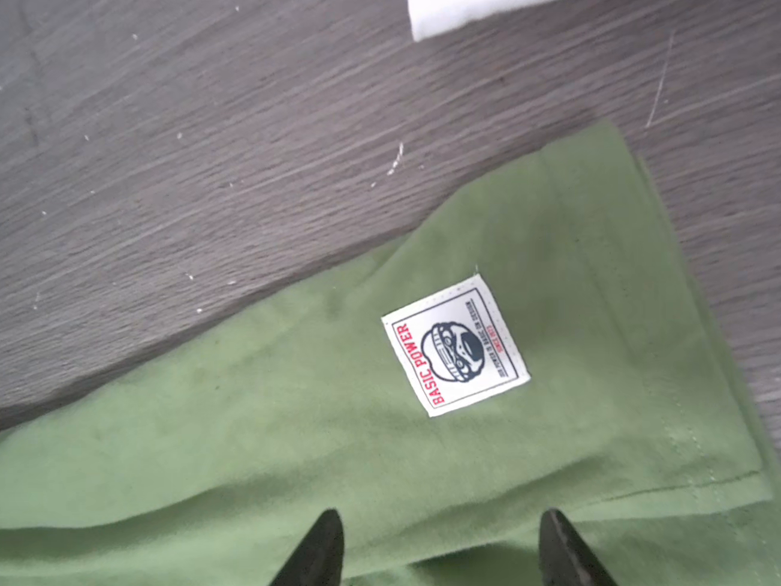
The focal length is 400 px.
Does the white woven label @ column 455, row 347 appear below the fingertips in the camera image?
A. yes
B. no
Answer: B
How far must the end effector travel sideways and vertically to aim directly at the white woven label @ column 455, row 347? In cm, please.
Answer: 0.3 cm right, then 0.6 cm up
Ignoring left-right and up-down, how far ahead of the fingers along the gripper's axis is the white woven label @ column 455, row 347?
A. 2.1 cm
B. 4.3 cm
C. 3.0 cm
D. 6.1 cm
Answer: D
